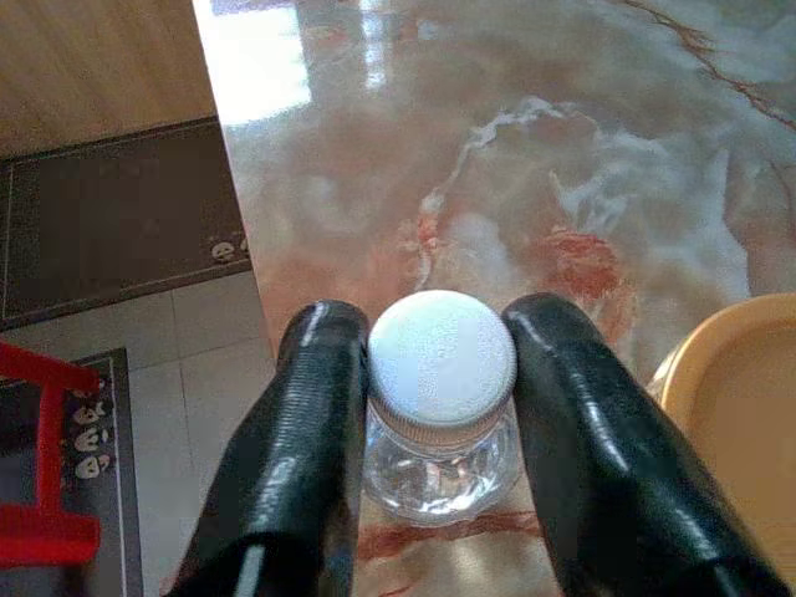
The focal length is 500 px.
Prompt: In terms of width, is the white cap at pixel (x=440, y=348) smaller than 4 cm? Yes or no?
Response: Yes

Prompt: How should the white cap at pixel (x=440, y=348) be displaced, using the camera's left/right, up/down and forward/back directions, so that it sits where the bottle at pixel (x=443, y=442) is? (Unit: cm)
Response: Right by 0 cm / down by 2 cm / forward by 0 cm

